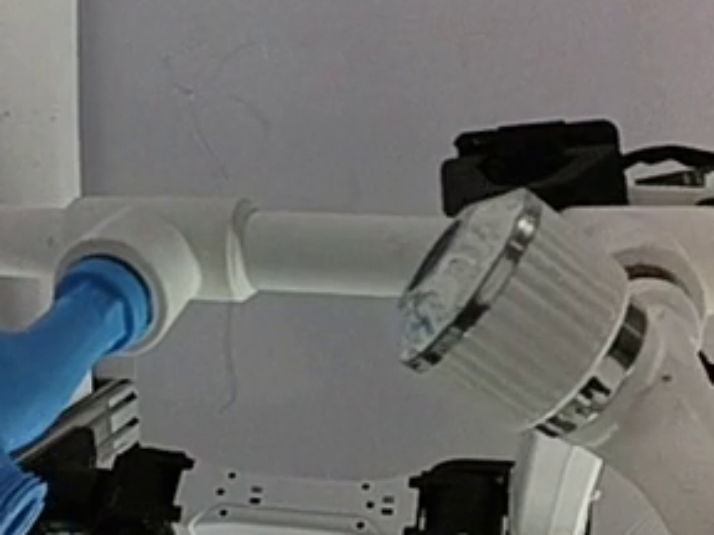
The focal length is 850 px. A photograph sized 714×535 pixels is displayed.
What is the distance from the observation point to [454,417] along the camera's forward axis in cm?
82.8

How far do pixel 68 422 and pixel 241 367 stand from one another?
0.185 m

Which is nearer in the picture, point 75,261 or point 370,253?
point 75,261

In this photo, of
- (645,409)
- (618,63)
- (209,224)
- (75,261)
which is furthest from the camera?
(618,63)

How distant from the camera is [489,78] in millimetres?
769

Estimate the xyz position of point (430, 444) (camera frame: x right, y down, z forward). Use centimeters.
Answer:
(7.4, 17.9, 83.8)

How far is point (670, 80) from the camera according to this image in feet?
2.421

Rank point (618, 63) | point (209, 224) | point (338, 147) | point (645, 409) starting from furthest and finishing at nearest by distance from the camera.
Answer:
point (338, 147) → point (618, 63) → point (209, 224) → point (645, 409)

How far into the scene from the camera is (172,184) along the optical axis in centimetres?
83.1

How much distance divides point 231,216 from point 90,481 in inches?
20.37

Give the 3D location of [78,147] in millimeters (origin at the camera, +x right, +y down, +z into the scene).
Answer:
(-280, -119, 810)

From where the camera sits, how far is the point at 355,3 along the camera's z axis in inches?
30.61

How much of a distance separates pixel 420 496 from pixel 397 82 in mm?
382

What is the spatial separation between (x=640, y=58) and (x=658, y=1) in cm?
5.7

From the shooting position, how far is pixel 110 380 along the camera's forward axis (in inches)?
34.11

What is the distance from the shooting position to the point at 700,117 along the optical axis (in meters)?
0.739

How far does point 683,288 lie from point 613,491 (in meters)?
0.660

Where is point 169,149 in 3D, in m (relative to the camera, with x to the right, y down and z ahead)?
(-0.188, -0.117, 0.829)

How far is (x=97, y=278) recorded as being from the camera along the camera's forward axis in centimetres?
22.2

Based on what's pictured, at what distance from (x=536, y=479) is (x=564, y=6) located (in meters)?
0.441

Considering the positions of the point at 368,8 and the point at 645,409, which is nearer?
the point at 645,409

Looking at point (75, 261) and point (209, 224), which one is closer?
point (75, 261)

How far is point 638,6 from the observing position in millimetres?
732
